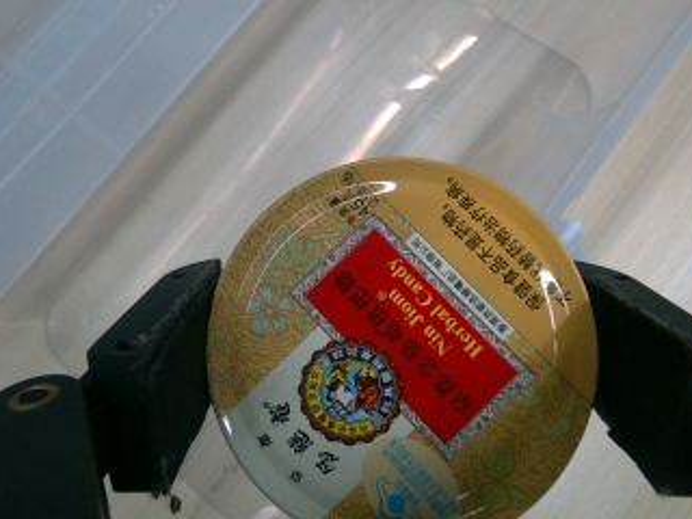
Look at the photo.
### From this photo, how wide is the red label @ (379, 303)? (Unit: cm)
That'd be about 1.4 cm.

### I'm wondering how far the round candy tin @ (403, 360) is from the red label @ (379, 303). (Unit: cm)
Estimated: 1.0 cm.

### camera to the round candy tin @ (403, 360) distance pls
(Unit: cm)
Approximately 7.9 cm.

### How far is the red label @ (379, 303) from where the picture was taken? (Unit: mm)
About 80 mm from the camera.

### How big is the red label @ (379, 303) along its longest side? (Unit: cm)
About 3.4 cm, I think.

